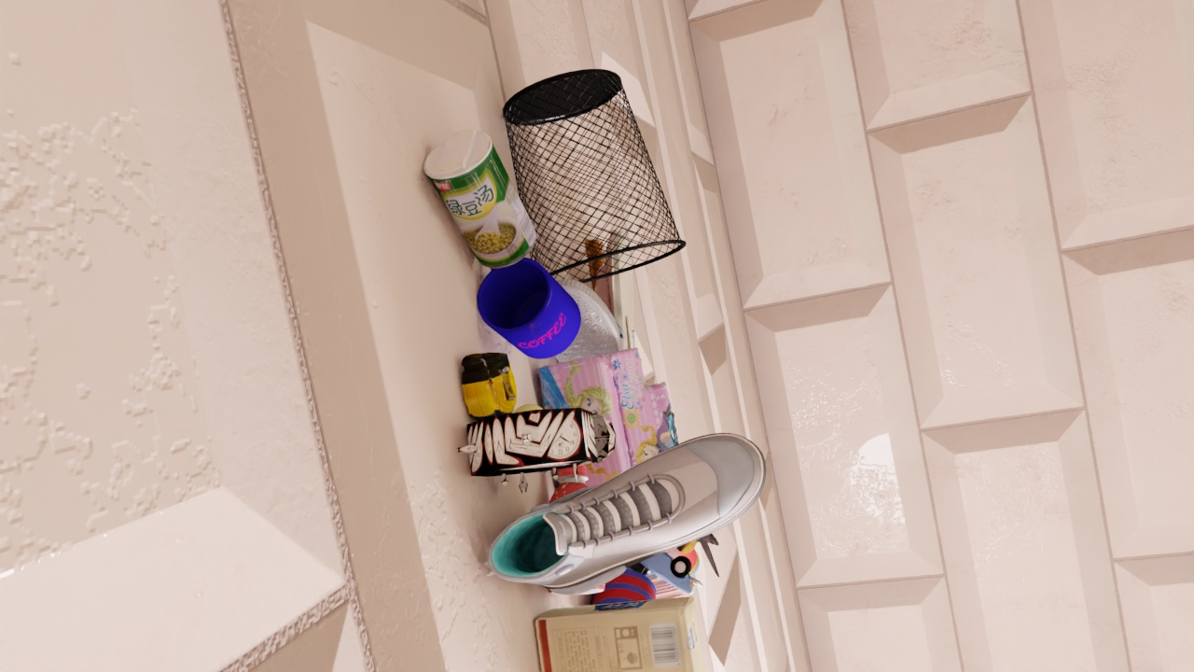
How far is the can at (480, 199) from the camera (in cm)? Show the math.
Opposite edges: (448, 137), (516, 261)
Physical size parallel to the image plane ≈ 13.5 cm
Apparent size = √((516 - 448)² + (261 - 137)²) = 141 px
Focal length ≈ 860 px
Depth = focal length · physical size / apparent size = 860 · 13.5 / 141 = 82.3 cm
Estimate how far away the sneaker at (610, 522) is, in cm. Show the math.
Opposite edges: (495, 576), (763, 455)
Physical size parallel to the image plane ≈ 26.6 cm
Apparent size = √((763 - 495)² + (576 - 455)²) = 294 px
Depth = focal length · physical size / apparent size = 860 · 26.6 / 294 = 77.8 cm
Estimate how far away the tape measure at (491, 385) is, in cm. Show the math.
Opposite edges: (487, 352), (487, 416)
Physical size parallel to the image plane ≈ 6.0 cm
Apparent size = 416 - 352 = 64 px
Depth = focal length · physical size / apparent size = 860 · 6.0 / 64 = 80.6 cm
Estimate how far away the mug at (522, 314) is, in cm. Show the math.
Opposite edges: (490, 271), (567, 349)
Physical size parallel to the image plane ≈ 11.2 cm
Apparent size = √((567 - 490)² + (349 - 271)²) = 110 px
Depth = focal length · physical size / apparent size = 860 · 11.2 / 110 = 87.6 cm
